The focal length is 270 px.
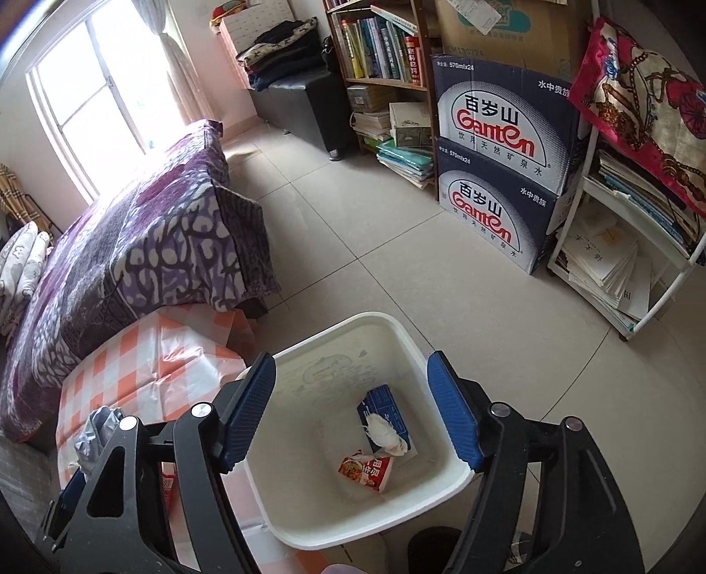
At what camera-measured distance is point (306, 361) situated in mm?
324

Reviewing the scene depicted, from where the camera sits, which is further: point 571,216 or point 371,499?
point 571,216

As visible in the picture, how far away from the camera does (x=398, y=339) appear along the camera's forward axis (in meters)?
0.30

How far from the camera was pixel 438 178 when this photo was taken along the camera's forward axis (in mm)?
710

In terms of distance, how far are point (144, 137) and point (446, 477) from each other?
2.80 metres

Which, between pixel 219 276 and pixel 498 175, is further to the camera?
pixel 498 175

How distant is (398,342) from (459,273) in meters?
0.40

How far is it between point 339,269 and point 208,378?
47.9 centimetres

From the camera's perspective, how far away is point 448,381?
89mm

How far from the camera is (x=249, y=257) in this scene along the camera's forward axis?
0.49 meters

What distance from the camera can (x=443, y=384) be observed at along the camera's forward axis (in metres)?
0.09

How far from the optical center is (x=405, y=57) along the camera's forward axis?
0.54m

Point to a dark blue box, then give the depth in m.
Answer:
(384, 405), 0.440 m

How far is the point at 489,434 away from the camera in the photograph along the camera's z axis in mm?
66

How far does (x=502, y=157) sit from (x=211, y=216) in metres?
0.61

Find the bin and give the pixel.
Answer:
[446,481]

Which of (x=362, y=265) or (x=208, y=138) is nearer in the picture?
(x=362, y=265)

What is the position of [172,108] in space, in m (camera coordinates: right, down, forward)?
(-1.502, -1.496, 1.510)

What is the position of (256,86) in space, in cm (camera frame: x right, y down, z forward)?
(-57.0, -118.5, 119.7)
